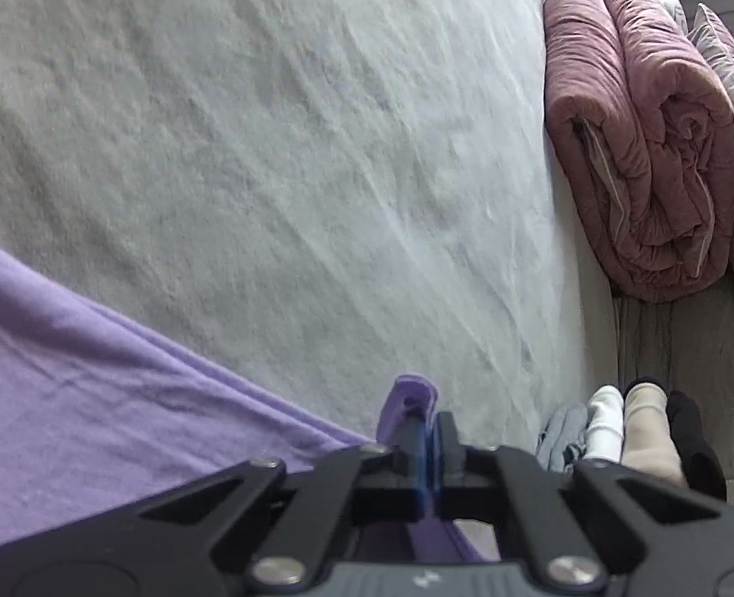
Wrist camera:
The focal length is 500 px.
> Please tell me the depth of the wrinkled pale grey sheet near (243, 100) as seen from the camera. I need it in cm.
Depth: 17 centimetres.
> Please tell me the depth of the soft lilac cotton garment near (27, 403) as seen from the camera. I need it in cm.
Depth: 9 centimetres.
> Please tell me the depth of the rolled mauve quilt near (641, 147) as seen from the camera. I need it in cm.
Depth: 68 centimetres.
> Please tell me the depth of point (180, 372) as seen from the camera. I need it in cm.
Depth: 13 centimetres.
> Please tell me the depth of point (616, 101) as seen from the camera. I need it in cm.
Depth: 65 centimetres.
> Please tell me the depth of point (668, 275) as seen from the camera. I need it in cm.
Depth: 86 centimetres.
